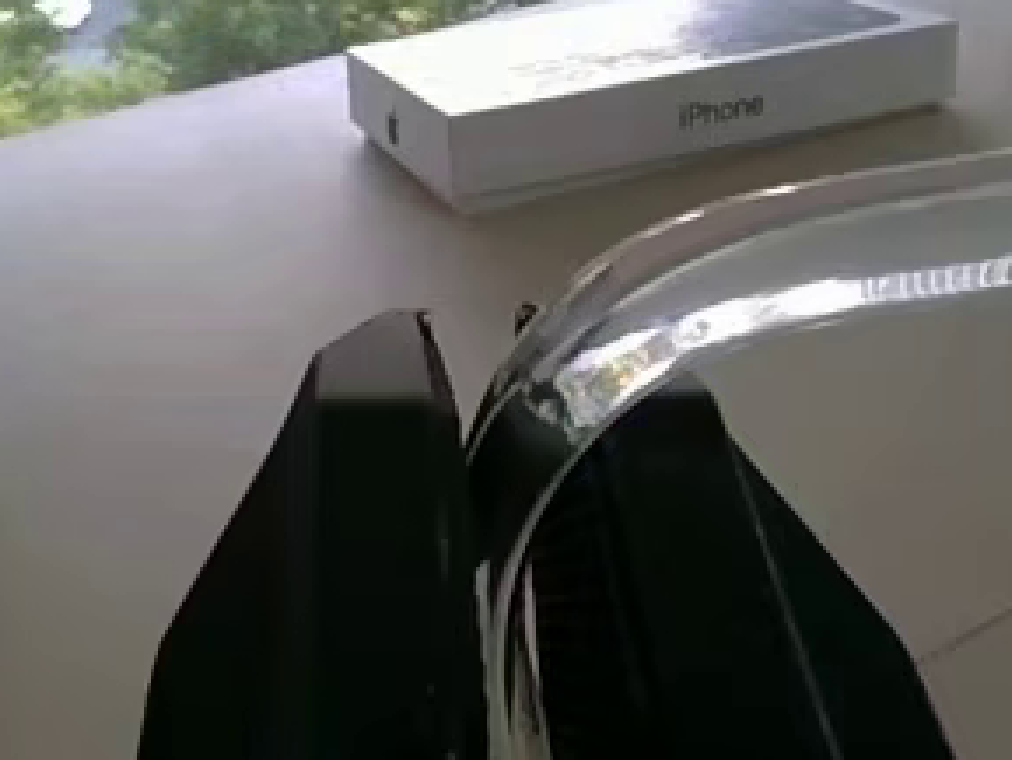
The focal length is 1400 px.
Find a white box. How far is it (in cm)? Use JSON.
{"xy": [498, 110], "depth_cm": 39.8}
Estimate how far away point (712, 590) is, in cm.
6.7
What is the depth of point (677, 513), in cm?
7.1
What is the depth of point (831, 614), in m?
0.068
